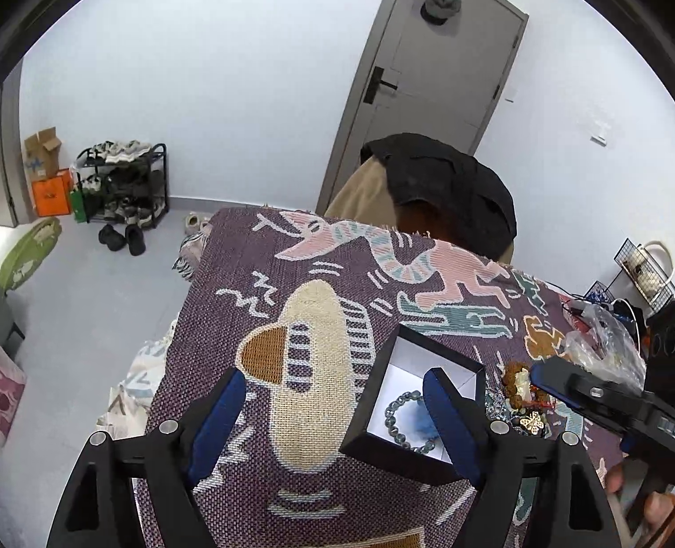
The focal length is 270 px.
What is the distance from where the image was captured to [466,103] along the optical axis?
130.8 centimetres

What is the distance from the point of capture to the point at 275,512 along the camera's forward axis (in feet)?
0.459

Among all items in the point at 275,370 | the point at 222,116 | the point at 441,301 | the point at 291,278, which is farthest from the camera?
the point at 222,116

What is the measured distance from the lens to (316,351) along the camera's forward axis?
0.265m

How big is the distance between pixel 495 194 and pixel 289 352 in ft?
2.299

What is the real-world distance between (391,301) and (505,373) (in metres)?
0.186

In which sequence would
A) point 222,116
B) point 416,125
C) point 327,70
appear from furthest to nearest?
point 416,125
point 222,116
point 327,70

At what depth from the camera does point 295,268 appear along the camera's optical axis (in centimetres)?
35.2

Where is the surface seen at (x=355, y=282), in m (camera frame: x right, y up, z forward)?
(0.023, -0.012, 0.363)

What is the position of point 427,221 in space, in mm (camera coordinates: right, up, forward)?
(230, 137, 664)

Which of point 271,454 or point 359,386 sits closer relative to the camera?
point 271,454

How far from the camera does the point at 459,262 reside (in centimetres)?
46.4

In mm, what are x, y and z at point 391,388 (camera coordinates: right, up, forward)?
(55, -113, 253)

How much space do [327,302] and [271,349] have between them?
0.094 m

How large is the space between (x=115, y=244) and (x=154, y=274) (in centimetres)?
36.9

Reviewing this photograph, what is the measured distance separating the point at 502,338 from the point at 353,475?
1.036 ft

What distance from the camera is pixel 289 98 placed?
4.140 ft

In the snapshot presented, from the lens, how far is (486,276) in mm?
479

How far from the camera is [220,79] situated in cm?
110.9

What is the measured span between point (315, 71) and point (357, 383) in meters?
1.518

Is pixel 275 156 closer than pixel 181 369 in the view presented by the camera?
No

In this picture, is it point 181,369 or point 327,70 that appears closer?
point 181,369

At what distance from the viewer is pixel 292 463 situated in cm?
17.5
